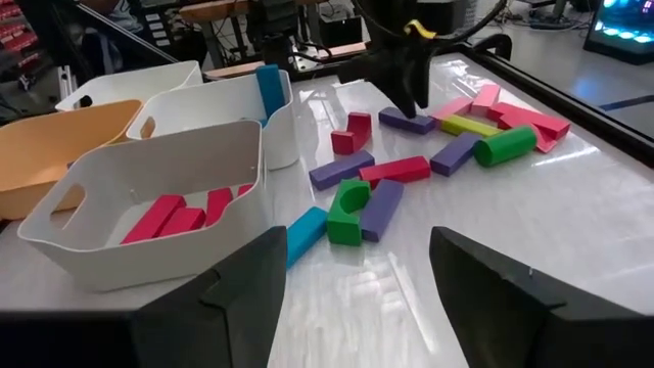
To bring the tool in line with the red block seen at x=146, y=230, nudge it left.
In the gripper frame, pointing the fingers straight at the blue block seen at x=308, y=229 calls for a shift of 3 centimeters to the left and 9 centimeters down.
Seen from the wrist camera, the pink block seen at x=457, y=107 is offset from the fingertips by 17 centimeters to the right.
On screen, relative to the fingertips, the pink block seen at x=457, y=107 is higher.
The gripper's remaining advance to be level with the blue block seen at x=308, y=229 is 18 centimeters.
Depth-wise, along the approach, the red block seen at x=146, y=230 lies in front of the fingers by 20 centimeters.
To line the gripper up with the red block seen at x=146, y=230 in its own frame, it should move 19 centimeters to the left and 11 centimeters down.
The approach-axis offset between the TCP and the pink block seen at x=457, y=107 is 37 centimeters.
